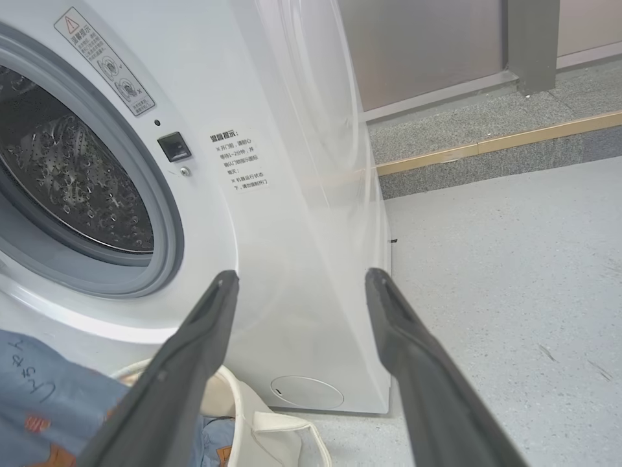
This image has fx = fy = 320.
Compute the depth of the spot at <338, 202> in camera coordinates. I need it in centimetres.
approximately 36 centimetres
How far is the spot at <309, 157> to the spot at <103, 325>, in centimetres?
approximately 45 centimetres
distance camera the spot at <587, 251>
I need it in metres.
approximately 0.63 metres
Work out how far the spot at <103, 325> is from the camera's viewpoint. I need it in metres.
approximately 0.50 metres
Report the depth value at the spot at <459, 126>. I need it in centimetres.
approximately 97 centimetres
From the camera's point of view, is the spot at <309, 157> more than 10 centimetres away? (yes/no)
yes
